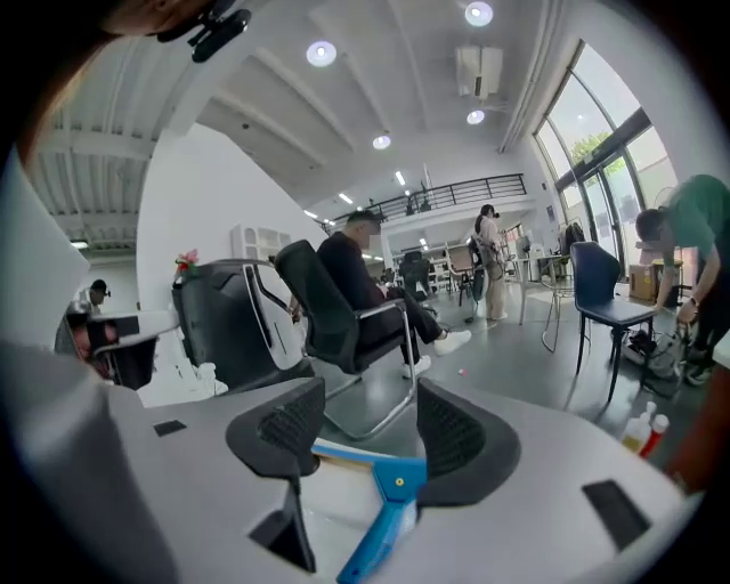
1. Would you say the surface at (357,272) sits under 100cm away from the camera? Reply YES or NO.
YES
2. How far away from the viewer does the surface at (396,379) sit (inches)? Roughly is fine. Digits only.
52
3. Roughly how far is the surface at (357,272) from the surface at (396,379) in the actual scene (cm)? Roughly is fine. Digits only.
102
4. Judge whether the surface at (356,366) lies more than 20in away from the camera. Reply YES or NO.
YES
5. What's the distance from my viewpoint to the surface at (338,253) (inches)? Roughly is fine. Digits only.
29
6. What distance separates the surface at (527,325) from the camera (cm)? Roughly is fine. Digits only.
157
